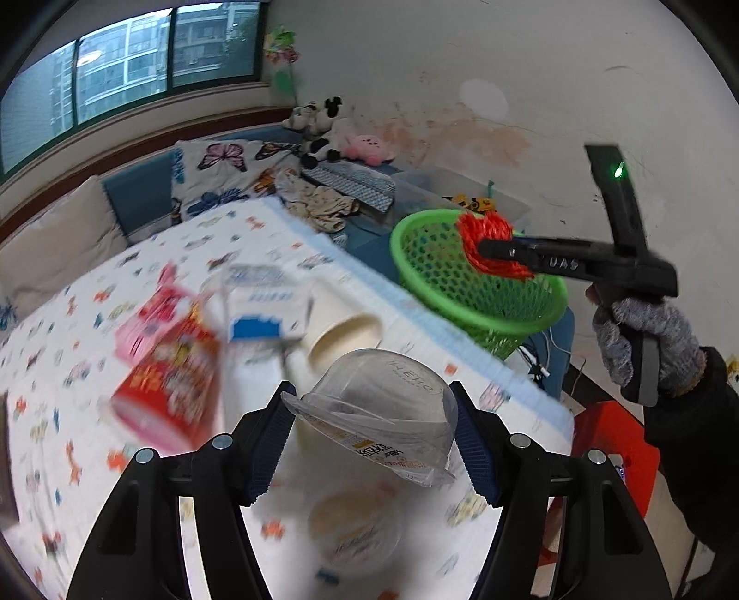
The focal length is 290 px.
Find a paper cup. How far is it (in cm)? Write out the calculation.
Location: (340, 326)
Edges: (309, 366), (354, 301)
Size in the image = sqrt((354 - 309)^2 + (366 - 301)^2) = 79 px
Actual size: about 6.8 cm
Depth = focal length * actual size / size in the image = 290 * 6.8 / 79 = 25.0 cm
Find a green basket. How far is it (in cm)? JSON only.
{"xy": [478, 303], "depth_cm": 54.9}
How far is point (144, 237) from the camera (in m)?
0.88
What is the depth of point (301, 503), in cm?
17.6
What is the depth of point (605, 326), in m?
0.17
